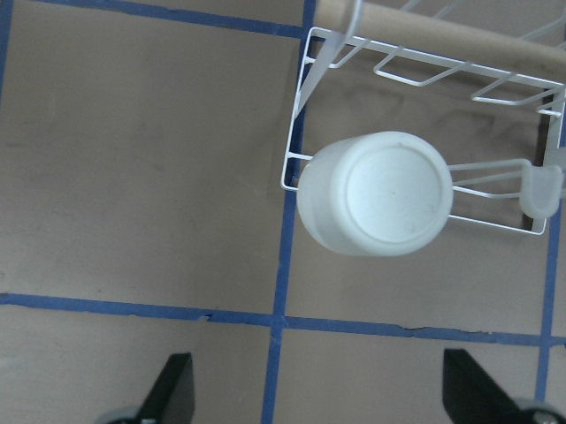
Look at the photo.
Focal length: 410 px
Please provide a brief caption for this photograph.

White wire rack above a tiled surface

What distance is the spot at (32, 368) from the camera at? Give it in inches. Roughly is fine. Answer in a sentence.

The camera sees the spot at (32, 368) at a depth of 13 inches.

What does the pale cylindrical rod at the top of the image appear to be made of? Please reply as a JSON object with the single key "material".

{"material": "wood"}

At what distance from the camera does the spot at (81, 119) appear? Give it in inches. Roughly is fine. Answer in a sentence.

The image puts the spot at (81, 119) at a depth of 13 inches.

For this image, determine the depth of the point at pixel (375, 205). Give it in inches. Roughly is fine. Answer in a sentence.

Seen from the camera, the point at pixel (375, 205) lies at a depth of 7 inches.

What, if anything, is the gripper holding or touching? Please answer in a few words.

Nothing; its fingers are empty.

